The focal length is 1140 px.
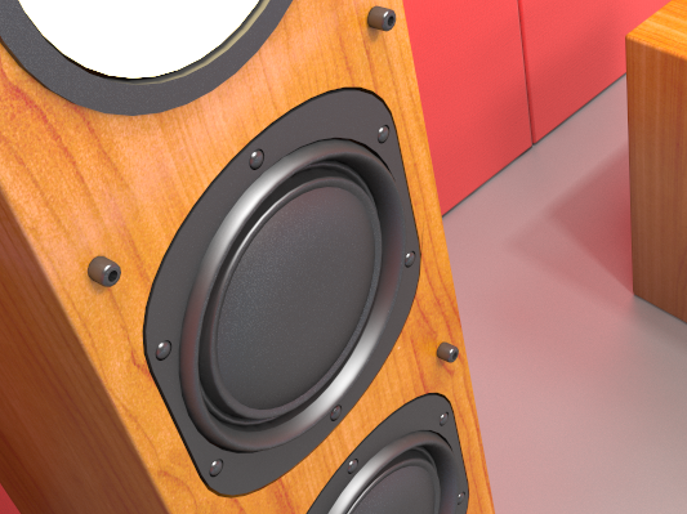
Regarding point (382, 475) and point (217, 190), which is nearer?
point (217, 190)

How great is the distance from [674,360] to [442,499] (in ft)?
2.14

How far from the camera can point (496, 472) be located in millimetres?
1217

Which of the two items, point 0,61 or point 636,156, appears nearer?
point 0,61

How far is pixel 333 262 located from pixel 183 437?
10 centimetres

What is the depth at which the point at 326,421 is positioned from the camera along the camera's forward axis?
1.83 ft

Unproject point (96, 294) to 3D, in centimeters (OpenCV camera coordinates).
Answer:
(-9, 1, 41)

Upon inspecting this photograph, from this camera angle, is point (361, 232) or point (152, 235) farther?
point (361, 232)

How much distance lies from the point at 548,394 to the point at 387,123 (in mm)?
816

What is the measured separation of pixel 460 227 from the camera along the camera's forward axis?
1484mm

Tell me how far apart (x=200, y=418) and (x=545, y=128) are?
117 cm

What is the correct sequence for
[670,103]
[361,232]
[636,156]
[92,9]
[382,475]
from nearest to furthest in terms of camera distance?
1. [92,9]
2. [361,232]
3. [382,475]
4. [670,103]
5. [636,156]

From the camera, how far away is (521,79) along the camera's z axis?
1.48 m

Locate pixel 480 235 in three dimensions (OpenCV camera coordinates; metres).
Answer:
(0.17, -0.03, 1.47)

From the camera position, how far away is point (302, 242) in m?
0.48

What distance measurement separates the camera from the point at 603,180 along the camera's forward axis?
1.50 m

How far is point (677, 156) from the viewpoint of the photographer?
1.15 meters

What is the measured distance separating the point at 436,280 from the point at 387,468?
0.36ft

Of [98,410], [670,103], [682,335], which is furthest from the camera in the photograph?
[682,335]

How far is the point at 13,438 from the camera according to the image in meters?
0.60

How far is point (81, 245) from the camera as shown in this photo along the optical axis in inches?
15.4

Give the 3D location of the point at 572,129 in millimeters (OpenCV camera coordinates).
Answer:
(306, -172, 1577)

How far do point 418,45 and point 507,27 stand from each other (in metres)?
0.15
